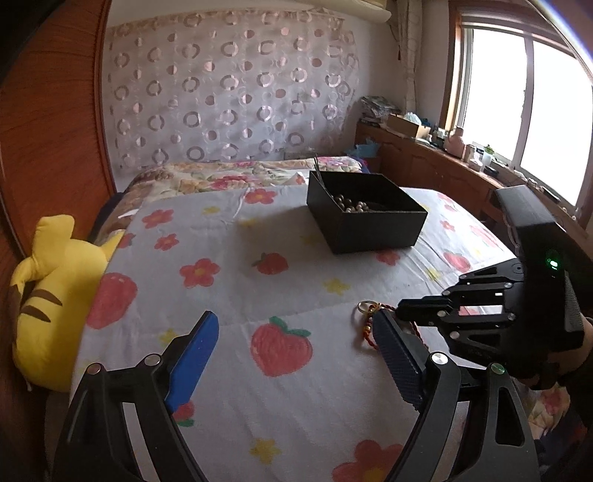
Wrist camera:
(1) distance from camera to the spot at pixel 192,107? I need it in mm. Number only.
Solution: 1449
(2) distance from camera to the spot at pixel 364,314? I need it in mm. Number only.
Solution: 197
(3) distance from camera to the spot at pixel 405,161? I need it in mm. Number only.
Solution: 1538
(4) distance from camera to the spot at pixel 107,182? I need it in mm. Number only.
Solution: 808
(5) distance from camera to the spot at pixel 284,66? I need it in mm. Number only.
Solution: 1445
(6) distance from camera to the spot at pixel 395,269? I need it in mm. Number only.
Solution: 248
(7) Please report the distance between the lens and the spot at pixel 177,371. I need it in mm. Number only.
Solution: 66
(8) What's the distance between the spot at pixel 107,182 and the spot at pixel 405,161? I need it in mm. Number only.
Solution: 1979
